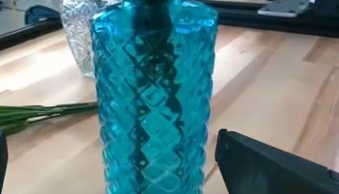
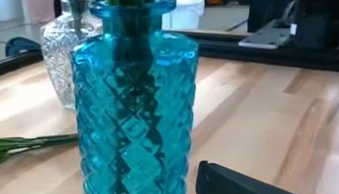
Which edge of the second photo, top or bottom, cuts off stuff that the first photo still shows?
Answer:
bottom
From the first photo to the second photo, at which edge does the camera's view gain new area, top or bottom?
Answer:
top
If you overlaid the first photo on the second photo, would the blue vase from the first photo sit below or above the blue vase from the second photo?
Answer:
above
